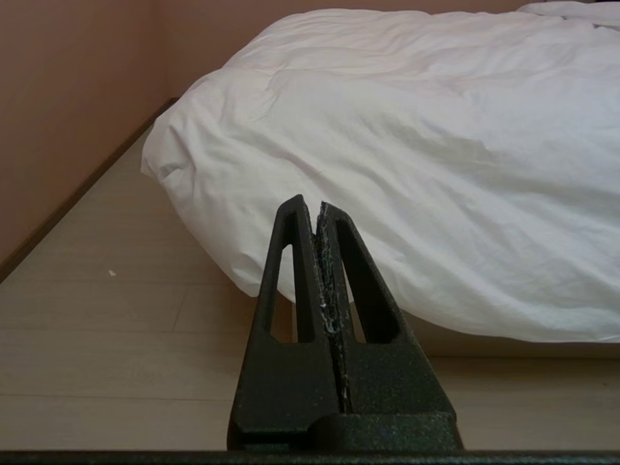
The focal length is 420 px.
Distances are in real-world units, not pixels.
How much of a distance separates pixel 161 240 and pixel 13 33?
29.51 inches

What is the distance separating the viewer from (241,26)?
260.1cm

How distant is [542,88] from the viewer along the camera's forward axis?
70.7 centimetres

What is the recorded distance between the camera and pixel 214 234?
2.023 feet

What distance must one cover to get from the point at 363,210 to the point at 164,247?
2.969 ft

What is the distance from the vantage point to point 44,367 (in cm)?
89.7

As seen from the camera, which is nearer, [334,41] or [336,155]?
[336,155]

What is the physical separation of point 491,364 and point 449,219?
48.7cm

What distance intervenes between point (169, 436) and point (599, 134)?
2.909 ft

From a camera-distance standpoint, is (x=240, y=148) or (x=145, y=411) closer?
(x=240, y=148)

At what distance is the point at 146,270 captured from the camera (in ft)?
3.97

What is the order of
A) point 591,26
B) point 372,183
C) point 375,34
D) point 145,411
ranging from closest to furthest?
1. point 372,183
2. point 145,411
3. point 375,34
4. point 591,26

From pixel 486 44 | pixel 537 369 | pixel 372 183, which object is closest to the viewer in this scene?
pixel 372 183

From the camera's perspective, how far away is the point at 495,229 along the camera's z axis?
0.65 m

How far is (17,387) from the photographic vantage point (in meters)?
0.85

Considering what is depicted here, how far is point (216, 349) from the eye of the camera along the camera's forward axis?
0.96m

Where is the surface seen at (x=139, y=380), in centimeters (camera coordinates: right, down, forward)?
(-37.0, 31.8, 88.1)

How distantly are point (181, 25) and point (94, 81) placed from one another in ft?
3.66

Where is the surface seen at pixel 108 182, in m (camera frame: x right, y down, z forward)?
(-0.846, -0.211, 1.709)

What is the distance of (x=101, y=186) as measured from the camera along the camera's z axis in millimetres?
1672

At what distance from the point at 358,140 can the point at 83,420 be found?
2.443ft

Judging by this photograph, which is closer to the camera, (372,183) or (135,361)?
(372,183)

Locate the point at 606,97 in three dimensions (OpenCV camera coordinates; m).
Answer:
(0.470, -0.214, 0.691)
